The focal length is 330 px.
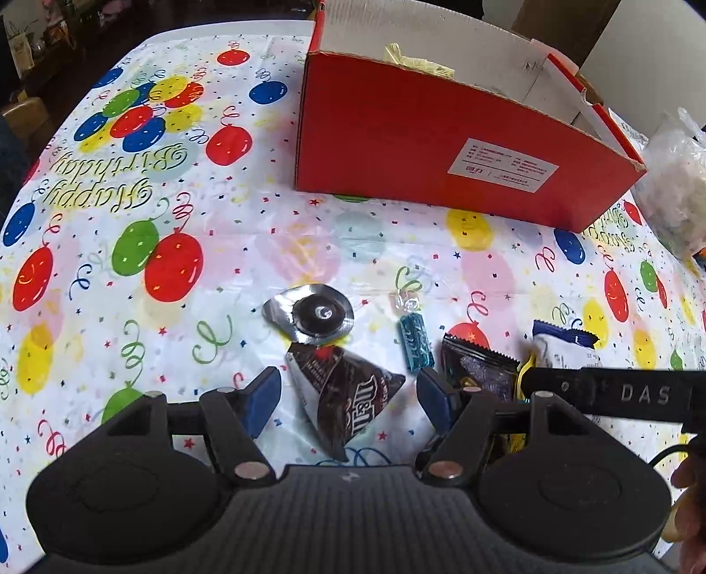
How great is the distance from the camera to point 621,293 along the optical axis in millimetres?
251

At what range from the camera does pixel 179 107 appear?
0.831 feet

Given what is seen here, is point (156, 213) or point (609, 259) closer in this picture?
point (156, 213)

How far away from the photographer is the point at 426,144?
18.4cm

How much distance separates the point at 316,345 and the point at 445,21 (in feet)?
1.169

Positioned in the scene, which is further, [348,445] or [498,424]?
[348,445]

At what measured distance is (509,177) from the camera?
0.680 ft

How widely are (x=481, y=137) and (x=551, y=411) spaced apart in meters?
0.163

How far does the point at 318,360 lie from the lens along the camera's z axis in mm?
154

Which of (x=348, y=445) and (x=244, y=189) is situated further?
(x=244, y=189)

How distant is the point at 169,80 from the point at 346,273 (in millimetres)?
314

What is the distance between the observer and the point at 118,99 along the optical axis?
251 mm

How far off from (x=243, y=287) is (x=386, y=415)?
110 millimetres

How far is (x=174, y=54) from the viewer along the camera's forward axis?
0.302 meters

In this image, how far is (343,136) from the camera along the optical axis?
0.181m

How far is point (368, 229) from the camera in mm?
221

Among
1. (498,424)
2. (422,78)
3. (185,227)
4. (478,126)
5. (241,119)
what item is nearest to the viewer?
(498,424)

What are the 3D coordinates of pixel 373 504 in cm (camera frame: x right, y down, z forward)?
(0.4, 3.8, 5.1)

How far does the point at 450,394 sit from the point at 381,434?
0.243ft

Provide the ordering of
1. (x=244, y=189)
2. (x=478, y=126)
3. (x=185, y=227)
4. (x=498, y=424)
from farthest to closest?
(x=244, y=189) → (x=185, y=227) → (x=478, y=126) → (x=498, y=424)

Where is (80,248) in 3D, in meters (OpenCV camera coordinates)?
(-0.192, -0.033, 0.177)

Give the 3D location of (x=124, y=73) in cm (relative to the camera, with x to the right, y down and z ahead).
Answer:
(-29.0, -28.4, 27.8)

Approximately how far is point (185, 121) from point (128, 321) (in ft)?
0.630
